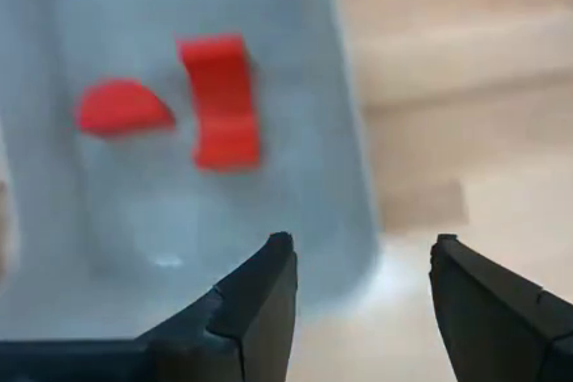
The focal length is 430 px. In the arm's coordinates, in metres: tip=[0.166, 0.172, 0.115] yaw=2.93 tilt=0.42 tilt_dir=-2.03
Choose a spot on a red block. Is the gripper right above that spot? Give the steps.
Red block: at (213, 57)
Going straight down, the gripper lands at: (321, 226)
Error right in the picture ≈ -0.054 m
Error up in the picture ≈ 0.079 m
Picture right, in the arm's axes = (cos(yaw), sin(yaw)) = (cos(2.93), sin(2.93)) = (-0.978, 0.210)
Picture up, in the arm's axes = (-sin(yaw), cos(yaw)) = (-0.210, -0.978)
Move = error right × picture right + error up × picture up = -0.054 × (-0.978, 0.210) + 0.079 × (-0.210, -0.978) = (0.036, -0.089) m
Target = tip + move = (0.166, 0.172) + (0.036, -0.089) = (0.202, 0.083) m
Length of the move = √(0.036² + (-0.089)²) = 0.096 m
Lined up (within 0.02 m)? 0.096 ≥ 0.02, so no
